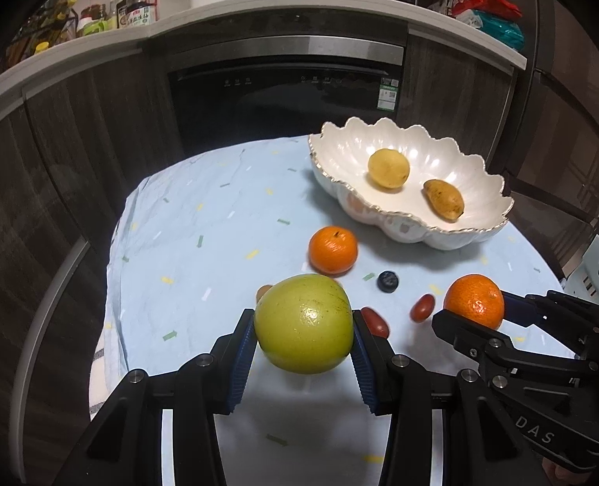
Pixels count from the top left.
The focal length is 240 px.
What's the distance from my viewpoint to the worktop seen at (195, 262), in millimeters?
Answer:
The worktop seen at (195, 262) sits about 231 millimeters away.
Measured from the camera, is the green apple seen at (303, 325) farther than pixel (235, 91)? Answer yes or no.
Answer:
no
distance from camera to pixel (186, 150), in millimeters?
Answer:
Maybe 634 millimeters.
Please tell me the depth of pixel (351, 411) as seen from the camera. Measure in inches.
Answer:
Depth: 5.5 inches.
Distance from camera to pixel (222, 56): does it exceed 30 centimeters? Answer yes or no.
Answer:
yes
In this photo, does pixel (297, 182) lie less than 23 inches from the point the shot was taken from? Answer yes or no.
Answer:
yes
